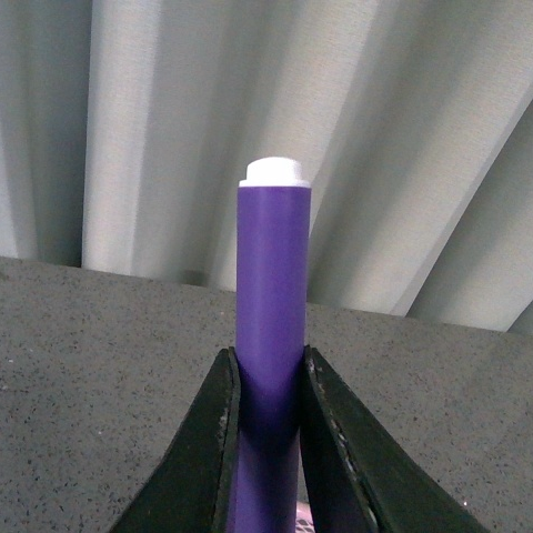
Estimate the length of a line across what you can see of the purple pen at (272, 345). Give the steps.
True size ≈ 1.4 cm
Edge pixels: (235, 344), (303, 346)
Size in pixels = sqrt((303 - 235)^2 + (346 - 344)^2) = 68 px
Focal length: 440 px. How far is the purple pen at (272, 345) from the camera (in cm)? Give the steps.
Depth = focal length * true size / size in pixels = 440 * 1.4 / 68 = 9.1 cm
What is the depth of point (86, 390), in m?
0.29
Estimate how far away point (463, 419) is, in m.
0.35
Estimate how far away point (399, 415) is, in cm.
33.7
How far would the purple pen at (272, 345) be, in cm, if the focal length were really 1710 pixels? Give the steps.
Depth = focal length * true size / size in pixels = 1710 * 1.4 / 68 = 35.2 cm
